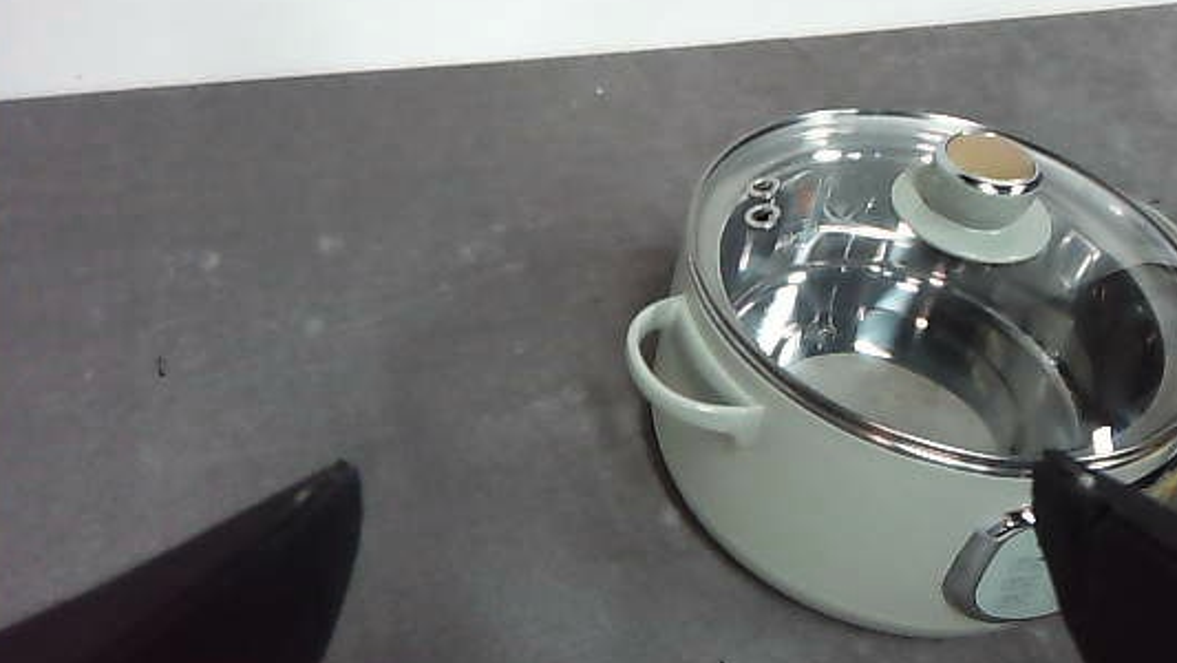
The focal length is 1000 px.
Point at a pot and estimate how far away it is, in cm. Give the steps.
Pixel: (857, 498)
Edge pixels: (682, 260), (1145, 484)
Apparent span = sqrt((1145 - 682)^2 + (484 - 260)^2) = 514 px
Real span: about 20.6 cm
Depth = focal length * real span / apparent span = 1000 * 20.6 / 514 = 40.1 cm
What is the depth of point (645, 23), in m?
0.838
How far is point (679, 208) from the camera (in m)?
0.687
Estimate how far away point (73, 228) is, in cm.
59.6
